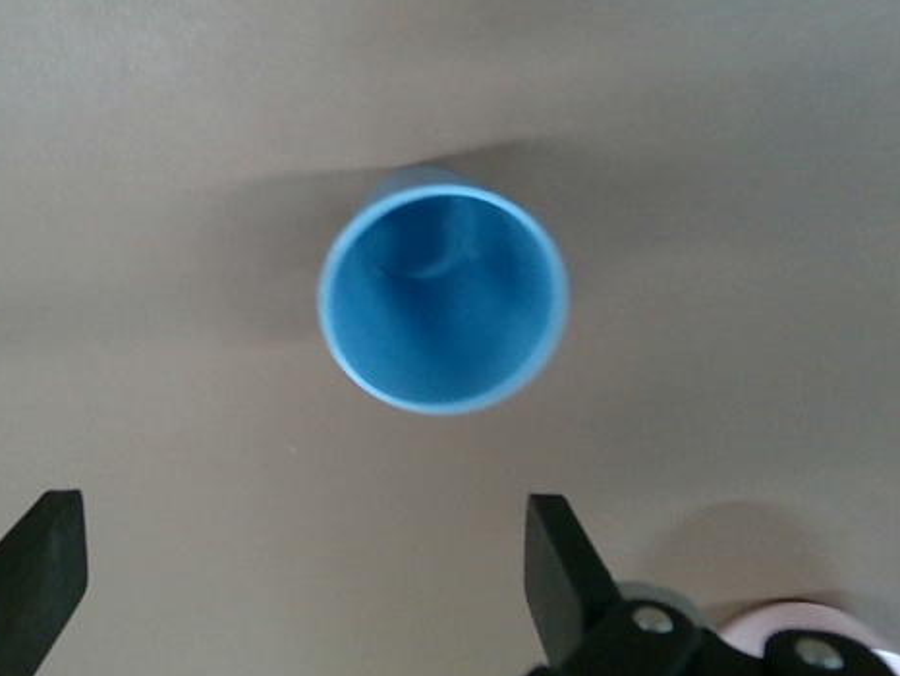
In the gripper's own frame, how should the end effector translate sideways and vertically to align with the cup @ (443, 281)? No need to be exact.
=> Aligning the claw with the cup @ (443, 281) in the end effector's frame takes 5 centimeters to the right and 3 centimeters up.
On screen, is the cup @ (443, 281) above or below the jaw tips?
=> In the image, the cup @ (443, 281) is above the jaw tips.
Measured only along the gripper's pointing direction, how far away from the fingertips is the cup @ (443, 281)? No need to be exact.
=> About 19 centimeters, forward only.
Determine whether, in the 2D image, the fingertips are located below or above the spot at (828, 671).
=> In the 2D image, the fingertips are above the spot at (828, 671).
